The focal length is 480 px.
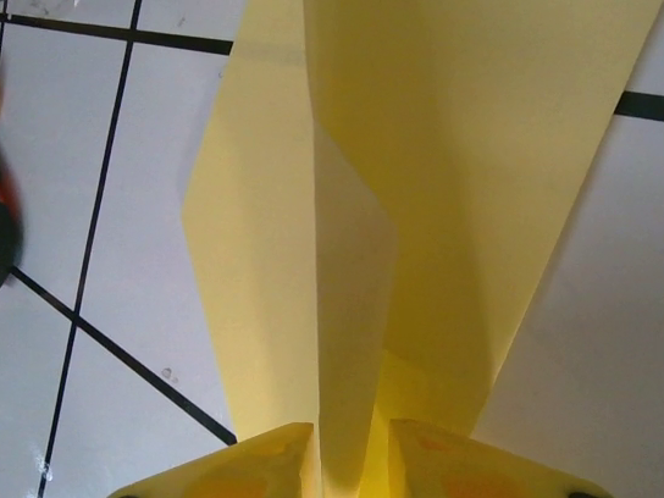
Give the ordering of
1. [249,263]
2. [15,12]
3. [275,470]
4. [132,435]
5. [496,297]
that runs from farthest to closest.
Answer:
[15,12] → [132,435] → [249,263] → [496,297] → [275,470]

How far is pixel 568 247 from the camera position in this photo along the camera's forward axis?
84 mm

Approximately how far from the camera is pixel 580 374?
0.268ft

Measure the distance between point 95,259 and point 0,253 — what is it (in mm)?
55

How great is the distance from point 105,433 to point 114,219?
0.241 ft

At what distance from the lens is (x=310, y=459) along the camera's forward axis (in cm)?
8.3

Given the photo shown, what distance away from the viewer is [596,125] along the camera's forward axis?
82 millimetres

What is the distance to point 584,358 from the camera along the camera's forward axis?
8.2 centimetres

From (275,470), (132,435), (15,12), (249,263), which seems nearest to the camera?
(275,470)

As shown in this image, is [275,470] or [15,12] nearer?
[275,470]

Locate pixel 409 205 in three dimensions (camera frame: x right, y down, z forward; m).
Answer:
(0.016, -0.009, 0.101)

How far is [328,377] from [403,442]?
3.3 centimetres

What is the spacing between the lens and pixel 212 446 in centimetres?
13.3

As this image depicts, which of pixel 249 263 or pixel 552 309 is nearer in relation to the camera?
pixel 552 309

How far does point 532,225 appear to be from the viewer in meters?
0.087

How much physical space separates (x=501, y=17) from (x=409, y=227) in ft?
0.143

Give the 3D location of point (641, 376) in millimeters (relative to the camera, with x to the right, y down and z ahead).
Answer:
(51, 21, 77)

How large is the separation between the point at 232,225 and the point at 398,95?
0.182 feet

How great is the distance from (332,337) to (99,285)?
3.95 inches

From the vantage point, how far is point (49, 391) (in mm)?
185

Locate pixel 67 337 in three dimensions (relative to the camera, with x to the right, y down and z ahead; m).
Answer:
(-0.098, 0.033, 0.178)

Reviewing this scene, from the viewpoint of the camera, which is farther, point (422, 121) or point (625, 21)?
point (422, 121)

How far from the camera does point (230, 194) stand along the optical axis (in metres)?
0.132
